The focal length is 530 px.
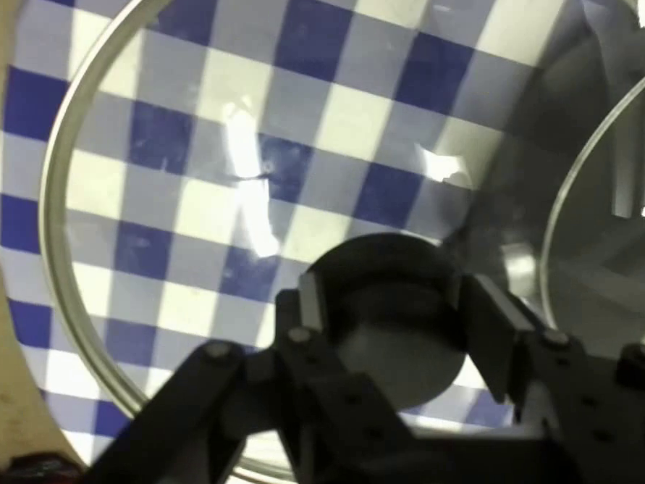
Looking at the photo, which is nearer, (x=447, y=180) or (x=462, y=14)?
(x=462, y=14)

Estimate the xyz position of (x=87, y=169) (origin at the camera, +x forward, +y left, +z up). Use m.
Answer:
(0.360, 0.162, 0.050)

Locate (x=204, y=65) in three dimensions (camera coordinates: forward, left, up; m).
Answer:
(0.336, 0.075, 0.112)

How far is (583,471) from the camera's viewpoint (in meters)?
0.079

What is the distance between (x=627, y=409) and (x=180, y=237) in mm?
334

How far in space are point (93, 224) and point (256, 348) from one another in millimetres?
163

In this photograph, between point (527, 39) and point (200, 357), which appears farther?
point (527, 39)

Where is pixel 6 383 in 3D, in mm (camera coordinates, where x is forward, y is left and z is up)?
(1405, 865, -387)

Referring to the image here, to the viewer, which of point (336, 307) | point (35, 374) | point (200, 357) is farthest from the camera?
point (35, 374)

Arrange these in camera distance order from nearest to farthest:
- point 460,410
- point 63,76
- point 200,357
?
point 200,357, point 63,76, point 460,410

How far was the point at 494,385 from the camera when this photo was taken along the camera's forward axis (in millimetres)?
147

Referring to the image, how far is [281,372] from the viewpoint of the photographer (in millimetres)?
118

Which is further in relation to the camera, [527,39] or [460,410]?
[460,410]

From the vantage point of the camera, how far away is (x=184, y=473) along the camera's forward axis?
0.087m

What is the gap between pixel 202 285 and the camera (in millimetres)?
409

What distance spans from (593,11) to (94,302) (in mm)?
399

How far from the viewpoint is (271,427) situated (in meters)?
0.120

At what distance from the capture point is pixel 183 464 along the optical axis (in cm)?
8.8

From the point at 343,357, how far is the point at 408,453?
0.071 meters

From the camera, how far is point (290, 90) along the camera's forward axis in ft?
1.138

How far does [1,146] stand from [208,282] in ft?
0.561

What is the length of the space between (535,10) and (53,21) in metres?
0.295

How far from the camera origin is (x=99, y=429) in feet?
1.540
